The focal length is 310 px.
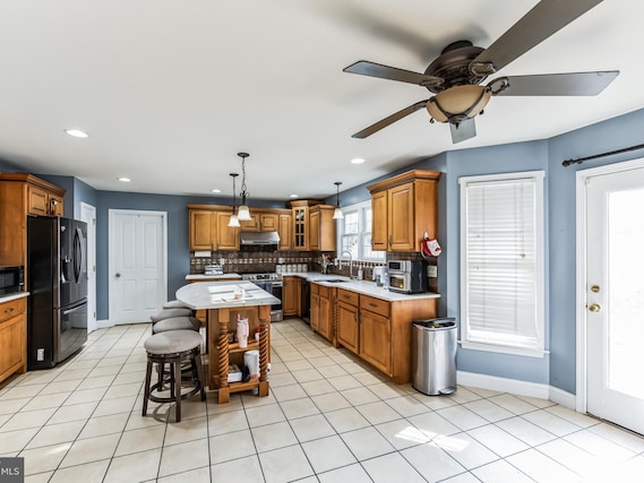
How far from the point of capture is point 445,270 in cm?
338

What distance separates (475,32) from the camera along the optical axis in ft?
4.90

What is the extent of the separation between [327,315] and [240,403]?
6.65 ft

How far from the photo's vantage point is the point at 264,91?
79.5 inches

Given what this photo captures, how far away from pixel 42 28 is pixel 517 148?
3.63 meters

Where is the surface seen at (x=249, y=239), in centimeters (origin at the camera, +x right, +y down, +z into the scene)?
(-138, -4, 589)

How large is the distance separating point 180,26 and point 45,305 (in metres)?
3.65

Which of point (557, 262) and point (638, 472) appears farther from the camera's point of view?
point (557, 262)

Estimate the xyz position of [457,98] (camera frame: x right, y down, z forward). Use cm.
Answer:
(60, -63, 142)

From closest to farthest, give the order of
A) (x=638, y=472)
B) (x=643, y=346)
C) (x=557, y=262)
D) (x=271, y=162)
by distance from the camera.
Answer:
(x=638, y=472), (x=643, y=346), (x=557, y=262), (x=271, y=162)

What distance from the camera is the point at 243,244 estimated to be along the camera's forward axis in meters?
5.97

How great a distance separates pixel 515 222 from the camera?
3146 millimetres

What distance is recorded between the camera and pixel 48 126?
2511 millimetres

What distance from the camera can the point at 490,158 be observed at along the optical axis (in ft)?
10.6

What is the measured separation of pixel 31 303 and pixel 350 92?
4.10 meters

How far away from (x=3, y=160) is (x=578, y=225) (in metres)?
5.87

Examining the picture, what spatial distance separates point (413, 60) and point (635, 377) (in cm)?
283

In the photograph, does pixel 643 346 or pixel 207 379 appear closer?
pixel 643 346

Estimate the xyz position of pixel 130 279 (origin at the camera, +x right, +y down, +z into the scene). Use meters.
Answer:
(-3.44, 0.69, 5.49)

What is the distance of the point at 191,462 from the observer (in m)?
2.01

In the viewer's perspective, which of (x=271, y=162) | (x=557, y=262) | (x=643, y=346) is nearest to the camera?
(x=643, y=346)

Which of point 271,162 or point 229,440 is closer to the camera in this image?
point 229,440

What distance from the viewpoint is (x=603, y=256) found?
264cm
